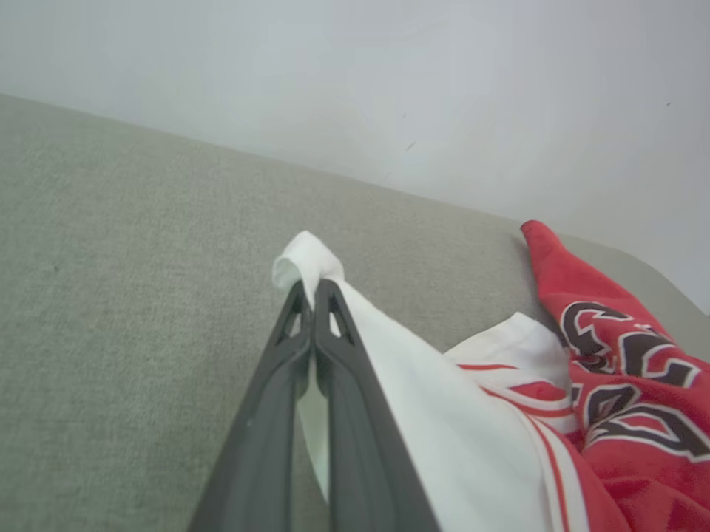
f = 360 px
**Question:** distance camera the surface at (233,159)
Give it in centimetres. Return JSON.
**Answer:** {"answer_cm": 28.7}

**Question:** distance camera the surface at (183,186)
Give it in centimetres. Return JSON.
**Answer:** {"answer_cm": 22.8}

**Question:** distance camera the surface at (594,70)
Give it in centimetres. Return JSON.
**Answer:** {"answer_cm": 52.8}

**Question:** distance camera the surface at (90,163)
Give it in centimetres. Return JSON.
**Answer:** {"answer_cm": 20.9}

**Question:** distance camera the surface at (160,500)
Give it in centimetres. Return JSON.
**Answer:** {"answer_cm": 11.3}

